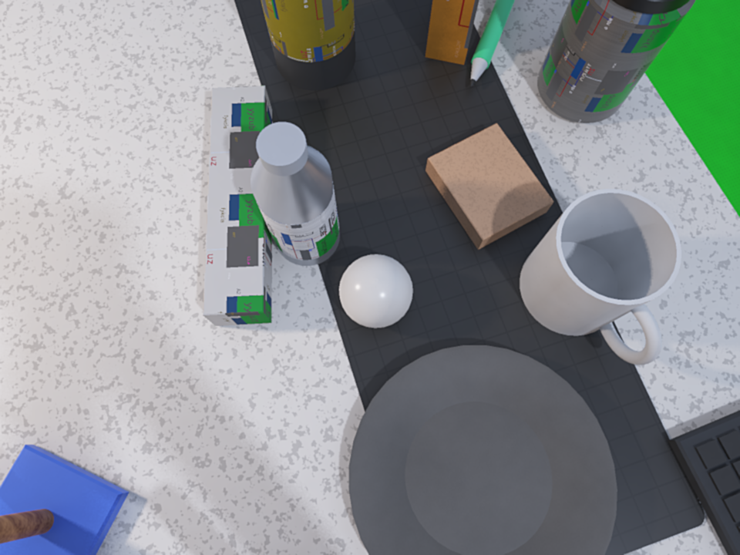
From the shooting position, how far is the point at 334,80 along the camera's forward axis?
0.52m

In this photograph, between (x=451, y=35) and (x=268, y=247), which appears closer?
(x=268, y=247)

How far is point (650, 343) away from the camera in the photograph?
0.37 meters

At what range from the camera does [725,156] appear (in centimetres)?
142.5

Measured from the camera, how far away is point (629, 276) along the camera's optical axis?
0.44 meters

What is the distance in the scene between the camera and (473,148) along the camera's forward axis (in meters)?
0.48

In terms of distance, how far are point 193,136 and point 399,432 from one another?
31.8 cm

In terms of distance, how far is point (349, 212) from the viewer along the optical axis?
0.49 meters

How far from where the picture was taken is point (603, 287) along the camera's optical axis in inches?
18.17

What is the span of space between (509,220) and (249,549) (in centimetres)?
32.1

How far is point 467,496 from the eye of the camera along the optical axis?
1.357ft

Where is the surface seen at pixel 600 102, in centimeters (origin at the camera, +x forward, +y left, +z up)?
(47.7, -19.5, 14.9)

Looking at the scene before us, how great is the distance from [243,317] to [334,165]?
16.1cm

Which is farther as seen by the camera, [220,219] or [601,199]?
[220,219]

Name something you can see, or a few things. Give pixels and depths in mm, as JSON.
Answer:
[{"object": "bottle", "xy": [295, 195], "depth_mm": 362}, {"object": "box", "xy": [488, 186], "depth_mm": 469}]

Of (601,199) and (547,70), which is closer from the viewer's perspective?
(601,199)

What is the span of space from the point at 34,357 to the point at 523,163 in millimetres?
430

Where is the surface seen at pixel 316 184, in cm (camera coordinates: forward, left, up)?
(36.7, 3.5, 6.1)
